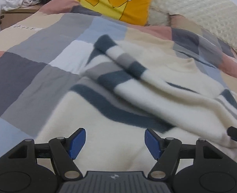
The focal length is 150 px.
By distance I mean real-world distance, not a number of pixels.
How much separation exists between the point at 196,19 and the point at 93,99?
3.413 ft

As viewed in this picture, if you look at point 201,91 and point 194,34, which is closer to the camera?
point 201,91

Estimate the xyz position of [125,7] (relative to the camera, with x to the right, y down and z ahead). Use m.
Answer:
(0.047, -0.544, 0.778)

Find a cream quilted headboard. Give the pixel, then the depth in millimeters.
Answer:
(213, 13), 807 millimeters

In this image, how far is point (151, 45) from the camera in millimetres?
623

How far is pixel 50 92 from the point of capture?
27.9cm

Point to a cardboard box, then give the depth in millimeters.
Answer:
[12,17], 730 millimeters

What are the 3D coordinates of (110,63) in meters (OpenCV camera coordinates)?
(-0.018, -0.073, 0.322)

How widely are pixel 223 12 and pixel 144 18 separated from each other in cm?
66.5

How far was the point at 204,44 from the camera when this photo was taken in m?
0.687

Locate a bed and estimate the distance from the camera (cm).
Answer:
(18, 76), 28.3 cm

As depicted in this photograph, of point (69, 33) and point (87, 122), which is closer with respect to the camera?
point (87, 122)

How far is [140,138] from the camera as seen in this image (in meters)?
0.240

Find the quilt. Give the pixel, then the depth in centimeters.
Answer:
[8,84], 25.8 centimeters

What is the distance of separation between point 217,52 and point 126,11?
59.3 cm

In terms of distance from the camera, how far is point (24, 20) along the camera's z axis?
0.544 meters

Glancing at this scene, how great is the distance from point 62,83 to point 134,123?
17.6cm

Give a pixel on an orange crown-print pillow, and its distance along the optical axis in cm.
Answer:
(112, 0), 76.9 cm

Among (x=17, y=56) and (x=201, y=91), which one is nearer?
(x=17, y=56)

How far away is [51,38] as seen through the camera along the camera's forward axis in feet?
1.470

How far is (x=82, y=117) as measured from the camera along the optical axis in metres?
0.236

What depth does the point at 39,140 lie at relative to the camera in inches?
7.25
